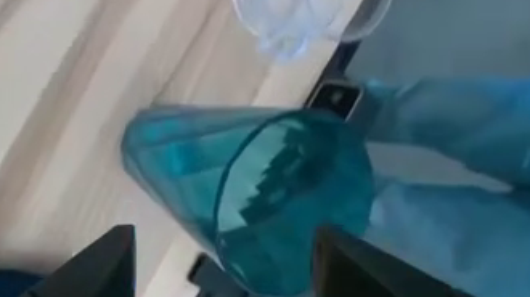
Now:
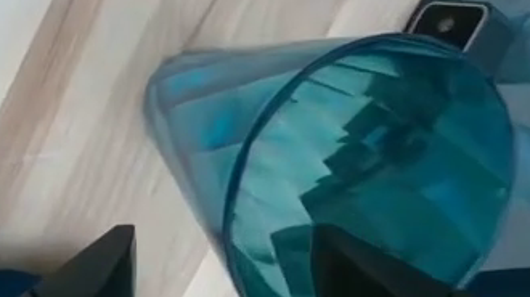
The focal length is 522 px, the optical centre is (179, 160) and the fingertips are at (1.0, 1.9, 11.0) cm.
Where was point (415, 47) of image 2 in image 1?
[315, 116]
